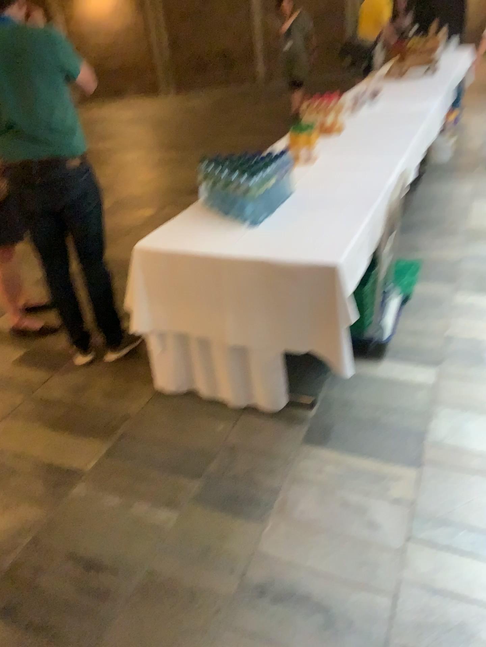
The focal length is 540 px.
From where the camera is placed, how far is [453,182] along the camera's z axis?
13.7 feet

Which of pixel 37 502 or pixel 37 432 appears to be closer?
pixel 37 502

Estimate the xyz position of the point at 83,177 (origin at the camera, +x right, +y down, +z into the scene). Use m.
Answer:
(-0.71, -0.63, 2.43)

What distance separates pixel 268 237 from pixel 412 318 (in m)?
1.01

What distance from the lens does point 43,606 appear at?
5.34ft

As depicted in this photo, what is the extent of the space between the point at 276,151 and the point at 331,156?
1.49 feet

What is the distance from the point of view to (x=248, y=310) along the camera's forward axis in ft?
7.07

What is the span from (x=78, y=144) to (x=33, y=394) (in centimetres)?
116

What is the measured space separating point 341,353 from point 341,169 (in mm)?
852

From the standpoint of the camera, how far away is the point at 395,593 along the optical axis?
1.52 meters

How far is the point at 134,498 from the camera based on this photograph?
76.0 inches

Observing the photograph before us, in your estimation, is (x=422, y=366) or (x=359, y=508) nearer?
(x=359, y=508)

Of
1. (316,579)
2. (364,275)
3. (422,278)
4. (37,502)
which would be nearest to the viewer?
(316,579)

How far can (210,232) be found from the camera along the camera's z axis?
214cm

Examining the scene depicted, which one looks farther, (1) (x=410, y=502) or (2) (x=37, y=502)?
(2) (x=37, y=502)

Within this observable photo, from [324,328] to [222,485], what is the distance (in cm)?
70

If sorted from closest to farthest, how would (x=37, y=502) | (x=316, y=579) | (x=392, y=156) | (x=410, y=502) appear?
1. (x=316, y=579)
2. (x=410, y=502)
3. (x=37, y=502)
4. (x=392, y=156)

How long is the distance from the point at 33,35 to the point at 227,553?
1.98 m

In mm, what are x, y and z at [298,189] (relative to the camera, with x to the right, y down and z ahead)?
(240, -538, 2279)

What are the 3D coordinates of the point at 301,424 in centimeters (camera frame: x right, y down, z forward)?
(24, 43, 214)

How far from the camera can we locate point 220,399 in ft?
7.75

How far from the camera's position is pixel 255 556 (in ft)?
5.51

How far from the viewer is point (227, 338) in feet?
7.54
